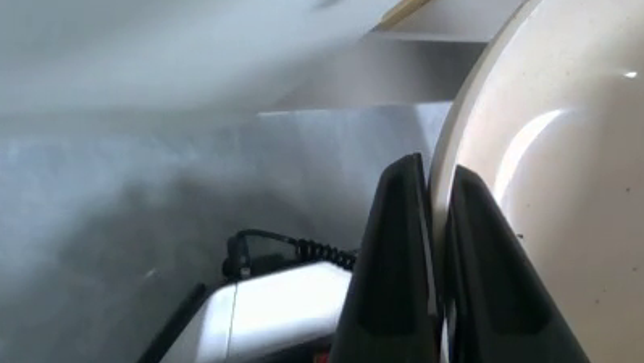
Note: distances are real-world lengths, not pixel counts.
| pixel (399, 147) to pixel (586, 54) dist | 80 centimeters |
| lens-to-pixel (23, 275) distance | 72 centimeters |
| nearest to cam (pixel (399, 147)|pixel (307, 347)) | Pixel (307, 347) |
